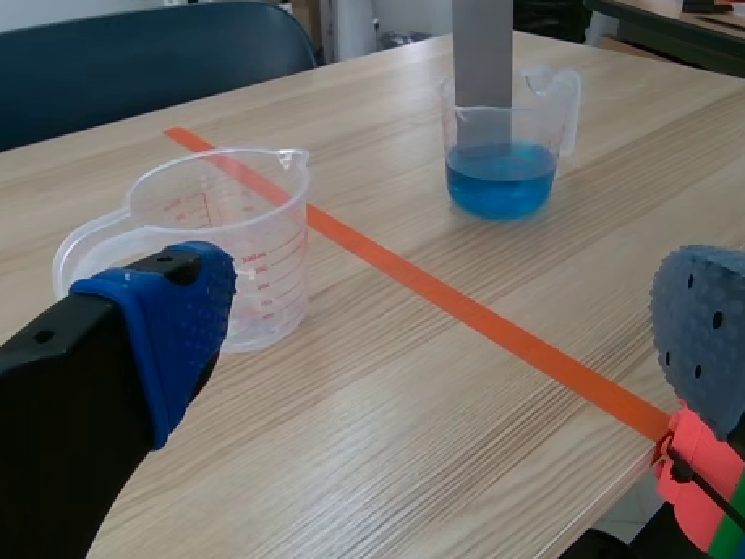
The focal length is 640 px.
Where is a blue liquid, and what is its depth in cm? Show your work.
Location: (504, 180)
Edges: (449, 182), (553, 182)
Apparent span = 553 - 449 = 104 px
Real span ≈ 7.3 cm
Depth = focal length * real span / apparent span = 640 * 7.3 / 104 = 44.9 cm
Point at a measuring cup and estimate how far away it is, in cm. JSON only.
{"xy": [232, 198], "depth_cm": 36.1}
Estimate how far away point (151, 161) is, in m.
0.571
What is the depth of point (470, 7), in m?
0.405
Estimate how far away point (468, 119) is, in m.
0.417
